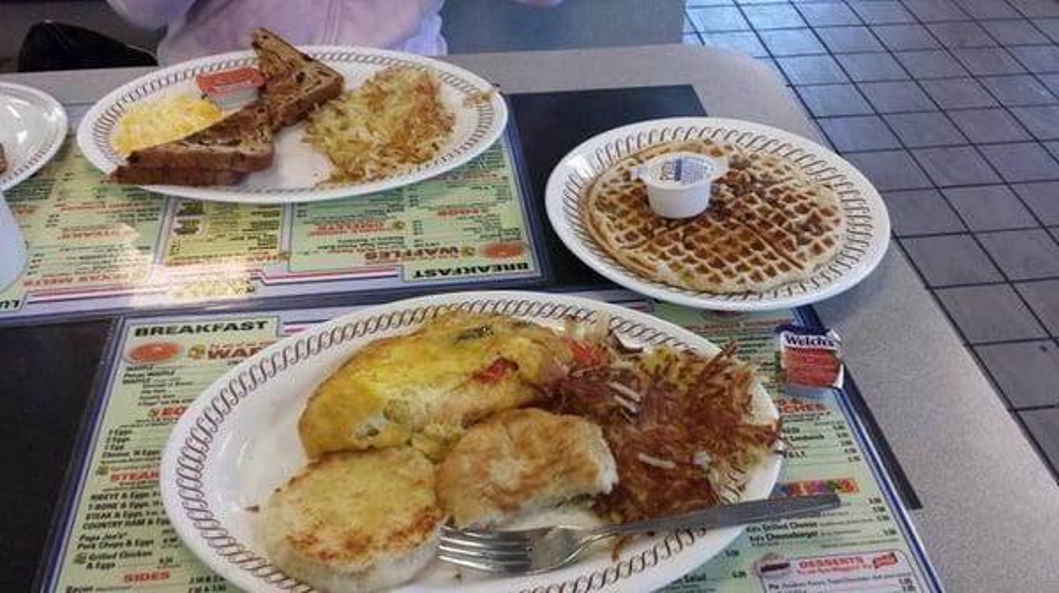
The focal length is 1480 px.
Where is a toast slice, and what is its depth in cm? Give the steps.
Location: (217, 145)
Opposite edges: (129, 165), (270, 133)
Size in the image = √((270 - 129)² + (165 - 133)²) = 145 px
Actual size ≈ 9.7 cm
Depth = focal length · actual size / size in the image = 1480 · 9.7 / 145 = 99.0 cm
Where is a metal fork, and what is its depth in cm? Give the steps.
Location: (576, 540)
Opposite edges: (442, 558), (837, 502)
Size in the image = √((837 - 442)² + (558 - 502)²) = 399 px
Actual size ≈ 19.7 cm
Depth = focal length · actual size / size in the image = 1480 · 19.7 / 399 = 73.1 cm
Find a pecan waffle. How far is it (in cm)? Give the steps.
Location: (729, 232)
Opposite edges: (583, 217), (844, 228)
Size in the image = √((844 - 583)² + (228 - 217)²) = 261 px
Actual size ≈ 16.5 cm
Depth = focal length · actual size / size in the image = 1480 · 16.5 / 261 = 93.6 cm
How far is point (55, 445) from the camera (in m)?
0.800
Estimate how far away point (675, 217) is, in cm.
94.5
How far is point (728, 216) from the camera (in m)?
0.957
